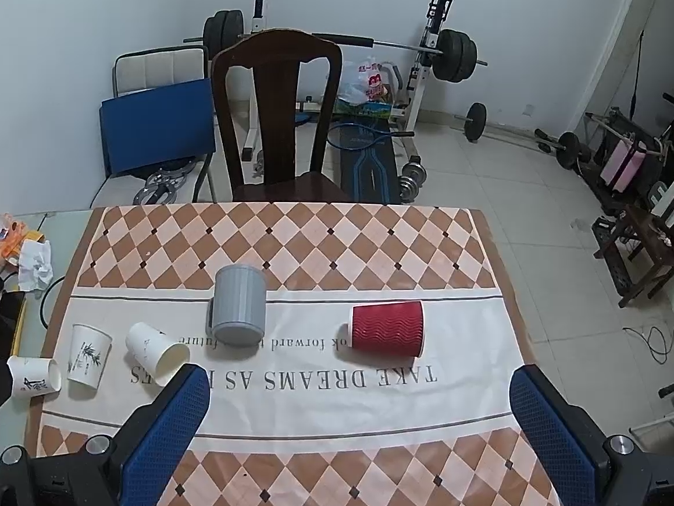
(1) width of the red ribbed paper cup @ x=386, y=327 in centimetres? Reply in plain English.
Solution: Side to side, the width of the red ribbed paper cup @ x=386, y=327 is about 7.4 centimeters.
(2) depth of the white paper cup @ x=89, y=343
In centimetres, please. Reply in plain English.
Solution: The distance between the lens and the white paper cup @ x=89, y=343 is 41.1 centimeters.
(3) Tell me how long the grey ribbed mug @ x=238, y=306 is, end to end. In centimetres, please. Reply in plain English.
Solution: The object referred to as the grey ribbed mug @ x=238, y=306 is roughly 12.0 centimeters long.
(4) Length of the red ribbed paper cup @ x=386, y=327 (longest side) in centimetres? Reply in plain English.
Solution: The span of the red ribbed paper cup @ x=386, y=327 along its longest direction is 10.7 centimeters.
